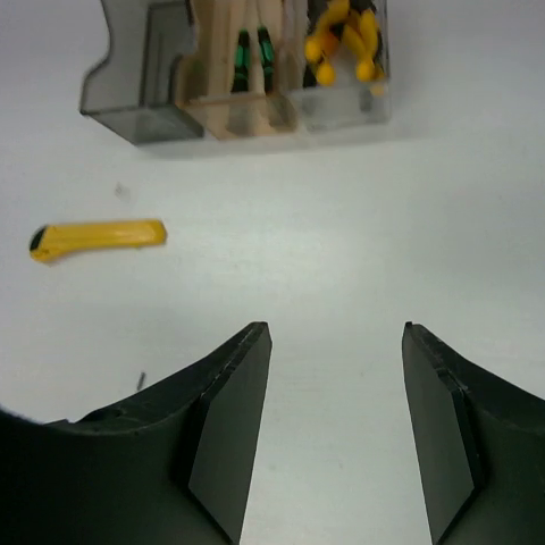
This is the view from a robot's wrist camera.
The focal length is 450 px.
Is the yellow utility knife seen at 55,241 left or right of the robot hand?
left
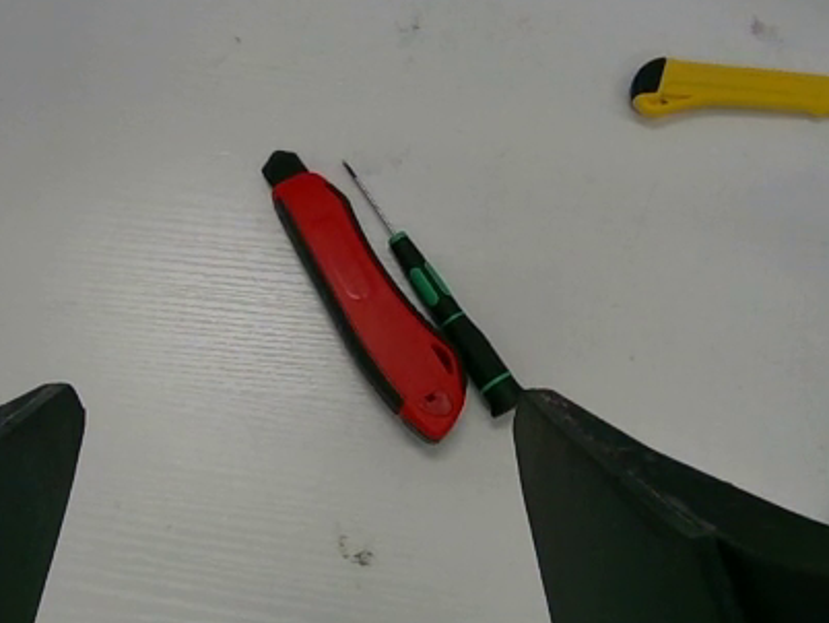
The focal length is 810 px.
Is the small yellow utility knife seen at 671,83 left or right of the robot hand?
right
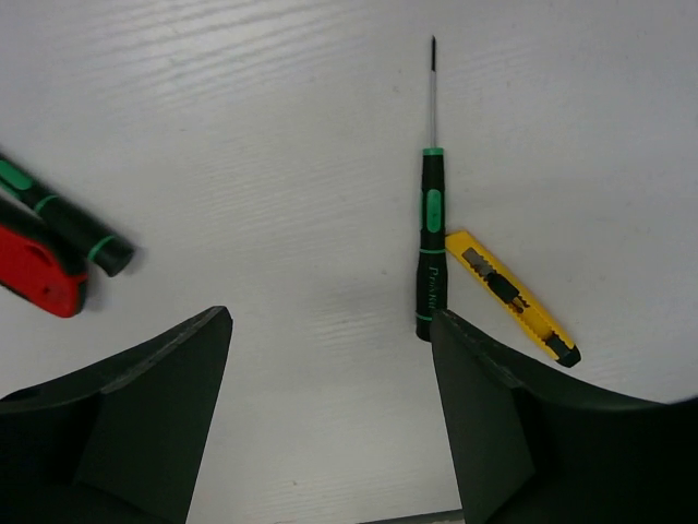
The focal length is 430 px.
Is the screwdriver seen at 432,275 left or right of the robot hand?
right
